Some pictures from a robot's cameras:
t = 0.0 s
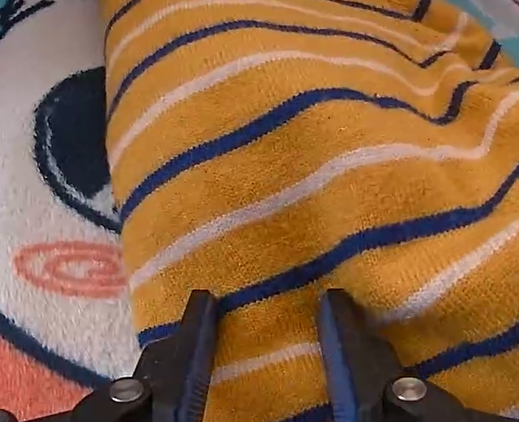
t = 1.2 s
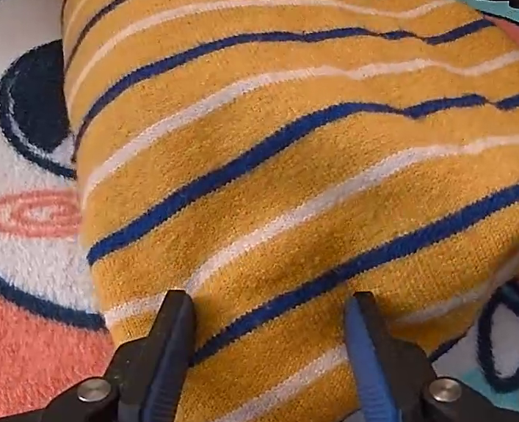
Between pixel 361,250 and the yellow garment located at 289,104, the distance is forty-two millimetres.
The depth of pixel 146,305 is one hundred sixteen millimetres.
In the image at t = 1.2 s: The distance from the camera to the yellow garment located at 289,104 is one hundred sixteen millimetres.
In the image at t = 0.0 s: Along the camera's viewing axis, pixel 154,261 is one hundred twenty-eight millimetres out.
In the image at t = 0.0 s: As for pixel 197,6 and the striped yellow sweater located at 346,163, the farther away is pixel 197,6.
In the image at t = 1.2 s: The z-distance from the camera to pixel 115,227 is one hundred nineteen millimetres.
